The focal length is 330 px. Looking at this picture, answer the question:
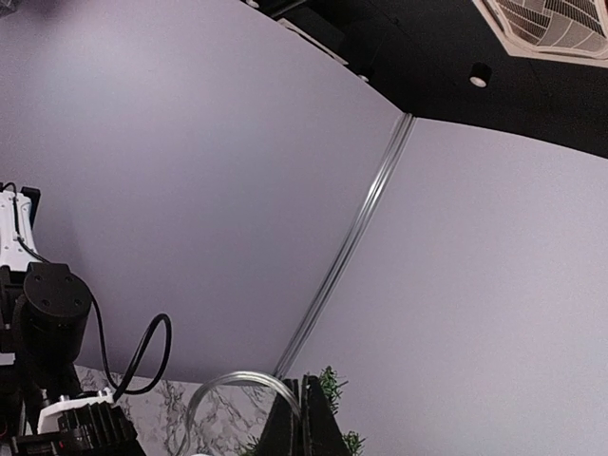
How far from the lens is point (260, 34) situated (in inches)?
25.34

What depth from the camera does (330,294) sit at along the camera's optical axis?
956mm

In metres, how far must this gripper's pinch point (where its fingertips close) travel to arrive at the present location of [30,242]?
0.377

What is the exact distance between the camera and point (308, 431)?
0.064 m

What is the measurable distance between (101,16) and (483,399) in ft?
3.488

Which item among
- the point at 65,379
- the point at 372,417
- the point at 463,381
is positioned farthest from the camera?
the point at 372,417

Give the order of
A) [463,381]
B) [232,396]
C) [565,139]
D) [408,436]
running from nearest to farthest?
[463,381], [408,436], [232,396], [565,139]

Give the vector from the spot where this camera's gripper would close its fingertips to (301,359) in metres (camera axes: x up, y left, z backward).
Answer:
(-0.366, -0.017, -0.870)

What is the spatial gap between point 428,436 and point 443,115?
3774mm

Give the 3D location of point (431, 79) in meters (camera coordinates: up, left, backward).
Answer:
(1.698, -1.582, -3.333)

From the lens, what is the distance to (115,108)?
55.8cm

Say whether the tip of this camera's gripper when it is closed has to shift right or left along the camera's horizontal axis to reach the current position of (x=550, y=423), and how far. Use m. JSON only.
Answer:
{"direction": "right", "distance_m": 0.453}

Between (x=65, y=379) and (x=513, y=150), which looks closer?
(x=65, y=379)

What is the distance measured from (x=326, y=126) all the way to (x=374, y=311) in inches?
19.12

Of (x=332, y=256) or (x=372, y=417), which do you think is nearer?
(x=372, y=417)

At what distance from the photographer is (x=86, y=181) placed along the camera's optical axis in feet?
1.884

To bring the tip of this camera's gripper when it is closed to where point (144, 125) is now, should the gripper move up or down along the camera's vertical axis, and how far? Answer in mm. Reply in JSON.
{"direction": "up", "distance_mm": 254}

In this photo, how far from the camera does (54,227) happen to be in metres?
0.565

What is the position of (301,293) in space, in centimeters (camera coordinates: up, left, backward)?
(-19.7, -1.7, -94.2)

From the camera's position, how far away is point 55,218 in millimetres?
561

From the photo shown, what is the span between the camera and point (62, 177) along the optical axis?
0.545 m

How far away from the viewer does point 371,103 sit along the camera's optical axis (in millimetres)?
841

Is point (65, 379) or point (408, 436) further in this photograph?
point (408, 436)

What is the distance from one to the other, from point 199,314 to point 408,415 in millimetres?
567

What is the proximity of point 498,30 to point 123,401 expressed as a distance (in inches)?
101.10

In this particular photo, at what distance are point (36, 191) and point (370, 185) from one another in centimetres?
82.0

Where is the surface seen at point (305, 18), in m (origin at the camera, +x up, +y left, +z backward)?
(2.225, -0.103, -3.047)
